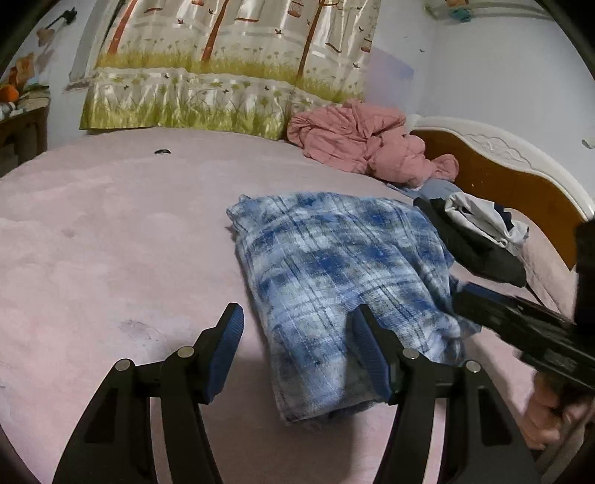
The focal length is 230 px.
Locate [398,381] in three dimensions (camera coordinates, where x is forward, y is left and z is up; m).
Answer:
(0.062, -0.034, -0.045)

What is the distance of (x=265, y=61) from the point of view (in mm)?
823

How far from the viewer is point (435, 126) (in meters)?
1.077

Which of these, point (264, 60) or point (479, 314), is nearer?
point (479, 314)

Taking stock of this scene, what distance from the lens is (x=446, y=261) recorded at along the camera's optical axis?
170 mm

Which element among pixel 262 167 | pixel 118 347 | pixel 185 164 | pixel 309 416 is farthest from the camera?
pixel 262 167

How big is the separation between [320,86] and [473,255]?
1.135 metres

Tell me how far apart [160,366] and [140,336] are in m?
0.087

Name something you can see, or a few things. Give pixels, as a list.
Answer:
- headboard (502, 175)

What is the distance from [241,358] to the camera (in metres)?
0.141

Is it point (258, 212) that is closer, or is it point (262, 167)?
point (258, 212)

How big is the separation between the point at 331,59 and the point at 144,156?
1.091 meters

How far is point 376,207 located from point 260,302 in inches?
5.19

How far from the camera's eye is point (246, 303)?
0.620ft

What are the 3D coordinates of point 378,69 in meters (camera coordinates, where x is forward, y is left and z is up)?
(1.036, -0.512, 1.120)

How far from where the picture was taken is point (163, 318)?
14.8cm

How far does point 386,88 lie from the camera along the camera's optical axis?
1.127 m

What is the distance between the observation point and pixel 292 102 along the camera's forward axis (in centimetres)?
103.2
